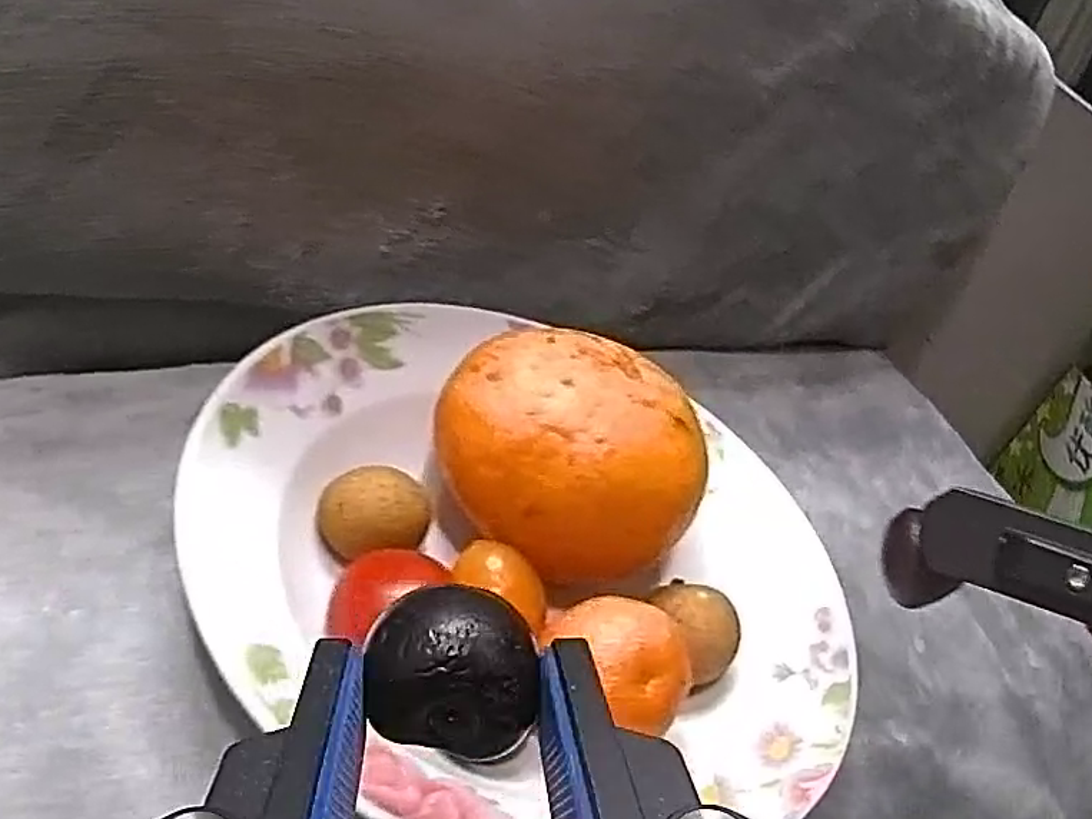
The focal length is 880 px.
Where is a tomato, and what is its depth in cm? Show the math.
Pixel: (378, 576)
Opposite edges: (324, 629), (422, 553)
Span in pixels = √((422 − 324)² + (629 − 553)²) = 124 px
Real span ≈ 2.7 cm
Depth = focal length × real span / span in pixels = 880 × 2.7 / 124 = 19.2 cm
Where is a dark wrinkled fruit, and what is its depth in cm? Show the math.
Pixel: (450, 653)
Opposite edges: (451, 584), (451, 753)
Span in pixels = 753 − 584 = 169 px
Real span ≈ 2.5 cm
Depth = focal length × real span / span in pixels = 880 × 2.5 / 169 = 13.0 cm
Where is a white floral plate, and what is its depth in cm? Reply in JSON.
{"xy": [345, 388], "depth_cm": 24.4}
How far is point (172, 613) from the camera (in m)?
0.198
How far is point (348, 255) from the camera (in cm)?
25.6
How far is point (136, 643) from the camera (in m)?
0.188
